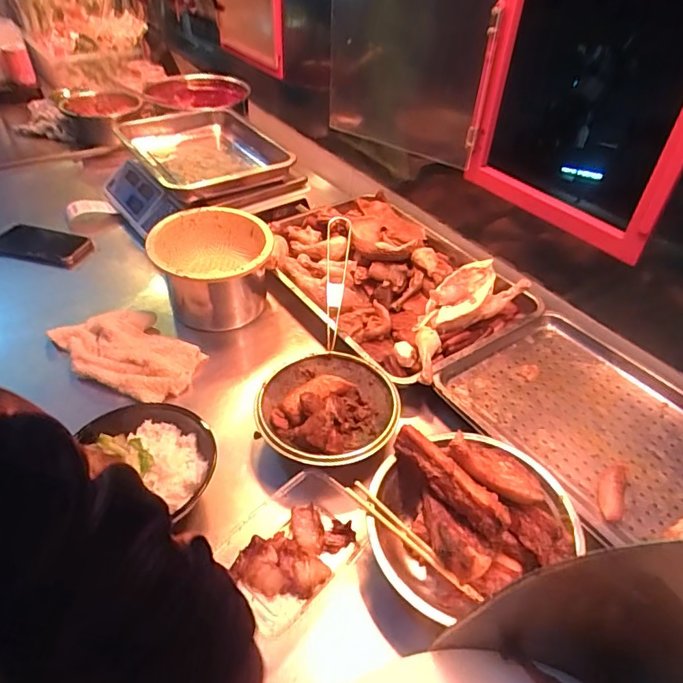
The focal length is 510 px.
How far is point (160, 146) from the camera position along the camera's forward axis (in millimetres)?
1130

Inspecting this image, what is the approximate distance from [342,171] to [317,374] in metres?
0.705

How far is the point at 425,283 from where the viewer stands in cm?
92.8

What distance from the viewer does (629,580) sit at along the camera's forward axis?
1.142 ft

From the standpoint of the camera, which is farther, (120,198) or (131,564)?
(120,198)

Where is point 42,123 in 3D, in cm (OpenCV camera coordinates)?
(-79.6, -58.2, 139.9)

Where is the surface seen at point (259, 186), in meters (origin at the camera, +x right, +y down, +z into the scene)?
(-0.163, -0.310, 1.038)

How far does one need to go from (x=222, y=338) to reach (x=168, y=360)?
0.129m

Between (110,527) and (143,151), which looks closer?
(110,527)

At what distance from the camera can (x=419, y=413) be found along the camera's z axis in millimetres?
741

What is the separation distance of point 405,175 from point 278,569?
1077mm

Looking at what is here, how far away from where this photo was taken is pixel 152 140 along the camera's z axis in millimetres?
1125

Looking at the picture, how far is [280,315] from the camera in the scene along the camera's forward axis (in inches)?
34.77

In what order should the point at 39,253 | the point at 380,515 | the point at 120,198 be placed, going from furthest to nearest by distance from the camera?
the point at 120,198
the point at 39,253
the point at 380,515

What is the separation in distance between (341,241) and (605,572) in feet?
2.414

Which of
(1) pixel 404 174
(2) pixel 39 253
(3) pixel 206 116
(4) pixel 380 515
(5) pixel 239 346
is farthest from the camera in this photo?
(1) pixel 404 174

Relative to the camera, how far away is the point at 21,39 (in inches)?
63.15

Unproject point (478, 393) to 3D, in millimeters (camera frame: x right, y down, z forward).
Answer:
(199, 76, 739)

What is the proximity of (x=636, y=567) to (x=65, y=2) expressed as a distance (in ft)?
6.653

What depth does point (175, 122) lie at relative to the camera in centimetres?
120.3

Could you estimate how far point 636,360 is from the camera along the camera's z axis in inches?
30.26

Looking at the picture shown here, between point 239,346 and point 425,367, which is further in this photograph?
point 239,346

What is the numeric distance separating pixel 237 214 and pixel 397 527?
57.2cm
